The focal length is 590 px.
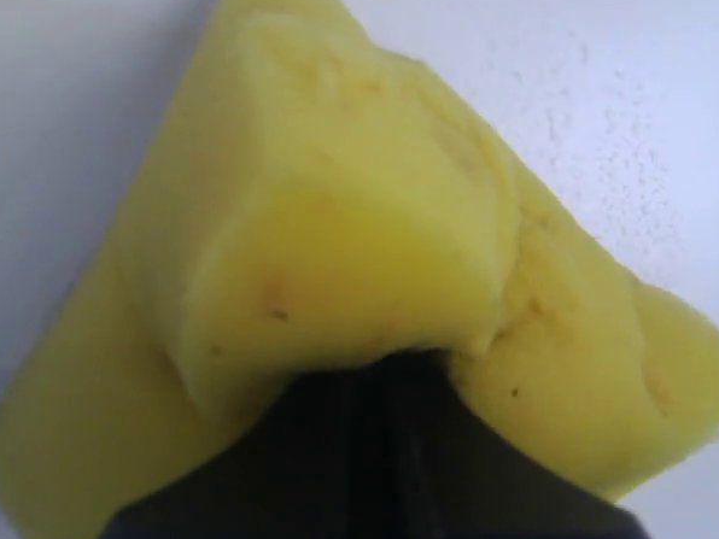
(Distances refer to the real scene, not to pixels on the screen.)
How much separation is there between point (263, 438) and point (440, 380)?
0.03m

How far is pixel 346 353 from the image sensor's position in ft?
0.34

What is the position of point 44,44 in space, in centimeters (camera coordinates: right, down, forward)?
(-5.6, -4.0, 10.5)

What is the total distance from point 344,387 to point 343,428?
0.044 ft

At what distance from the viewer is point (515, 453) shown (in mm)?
73

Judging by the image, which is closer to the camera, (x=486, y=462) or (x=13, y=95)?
(x=486, y=462)

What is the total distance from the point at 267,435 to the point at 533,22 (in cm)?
9.0

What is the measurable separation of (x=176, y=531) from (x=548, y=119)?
0.10 m

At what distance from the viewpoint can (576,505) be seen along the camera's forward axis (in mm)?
58

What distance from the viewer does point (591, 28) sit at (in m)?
0.12

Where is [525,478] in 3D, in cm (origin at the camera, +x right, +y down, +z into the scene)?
(1.8, 2.3, 6.6)

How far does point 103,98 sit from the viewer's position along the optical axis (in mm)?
109

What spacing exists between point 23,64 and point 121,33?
0.02m

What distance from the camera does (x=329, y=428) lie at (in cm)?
8.3

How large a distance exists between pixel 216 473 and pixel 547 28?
98mm

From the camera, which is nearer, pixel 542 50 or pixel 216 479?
pixel 216 479

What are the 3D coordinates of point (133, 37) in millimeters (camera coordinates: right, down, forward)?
(-41, -42, 107)

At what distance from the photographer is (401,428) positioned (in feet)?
0.27

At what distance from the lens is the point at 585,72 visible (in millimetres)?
118

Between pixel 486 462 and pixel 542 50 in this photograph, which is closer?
pixel 486 462

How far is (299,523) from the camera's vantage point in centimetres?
5.8
